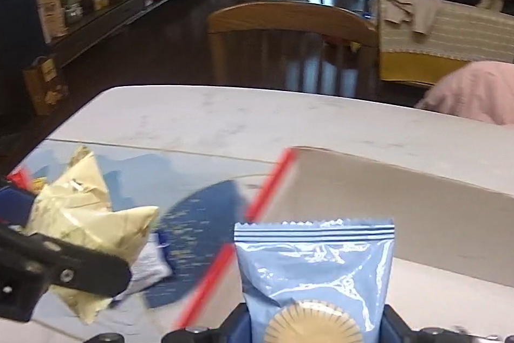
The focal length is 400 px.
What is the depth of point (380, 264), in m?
0.134
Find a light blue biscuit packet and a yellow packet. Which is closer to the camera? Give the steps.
Light blue biscuit packet: pixel (314, 283), depth ≈ 13.1 cm
Yellow packet: pixel (80, 223), depth ≈ 15.2 cm
Compare the depths: 13.1 < 15.2
Closer: light blue biscuit packet
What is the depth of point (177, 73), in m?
2.307
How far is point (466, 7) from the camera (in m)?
1.622
